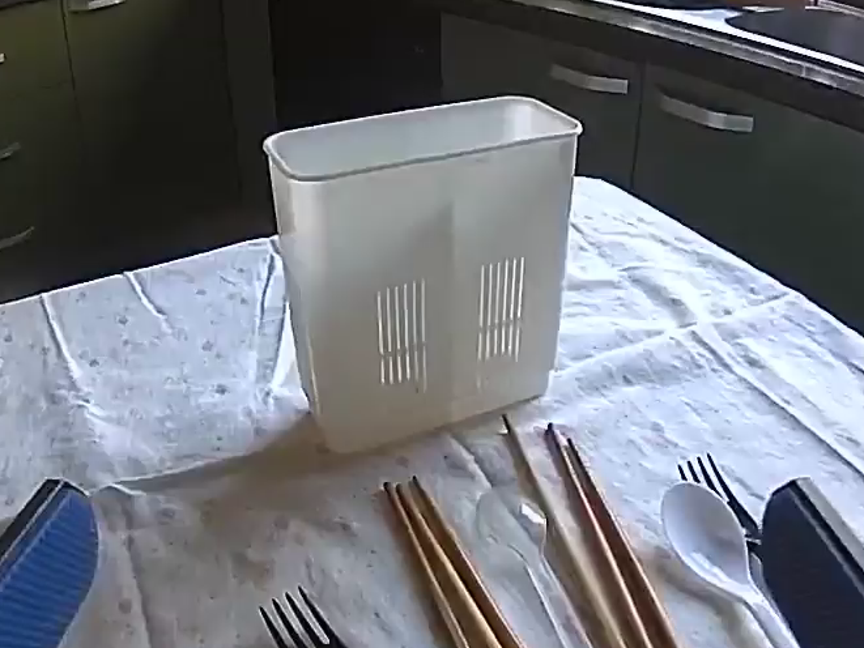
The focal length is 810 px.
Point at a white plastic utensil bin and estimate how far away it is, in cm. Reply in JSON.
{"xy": [422, 227], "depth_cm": 35.7}
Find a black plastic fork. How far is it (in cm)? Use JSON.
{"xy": [698, 469], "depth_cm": 38.6}
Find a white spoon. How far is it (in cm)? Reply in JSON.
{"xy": [706, 540], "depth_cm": 33.8}
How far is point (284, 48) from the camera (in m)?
1.664
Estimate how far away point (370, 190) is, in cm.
33.7
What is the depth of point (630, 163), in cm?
99.2
